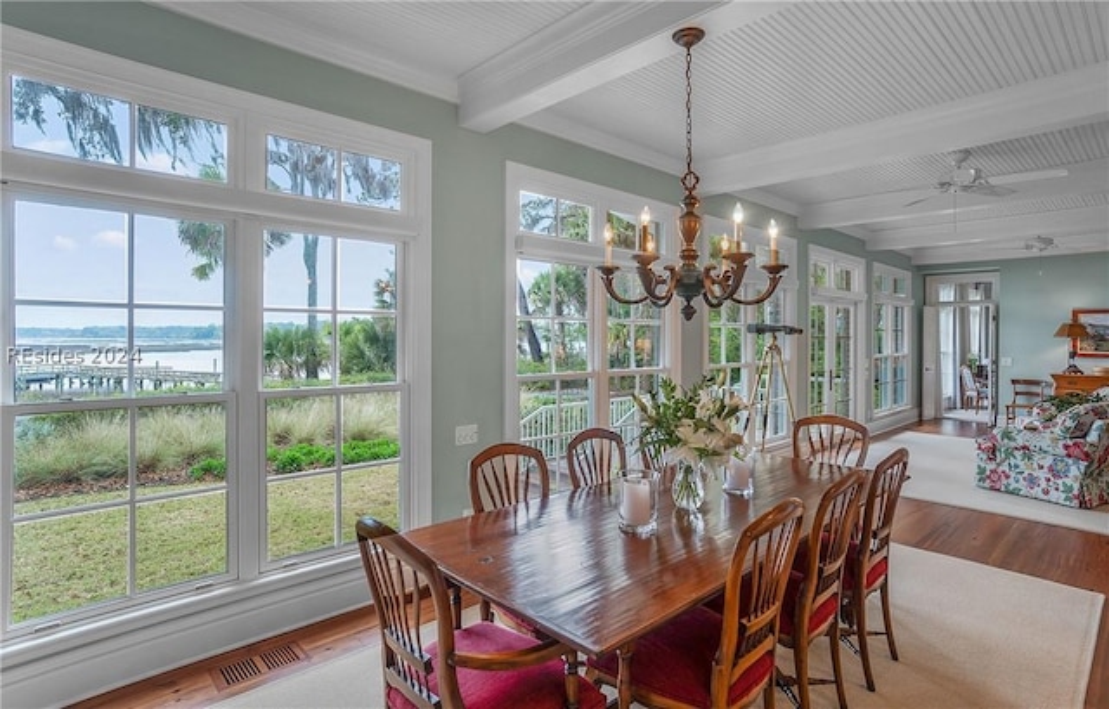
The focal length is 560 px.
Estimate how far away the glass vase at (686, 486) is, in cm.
231.2
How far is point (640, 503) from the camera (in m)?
2.137
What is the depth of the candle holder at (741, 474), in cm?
268.9
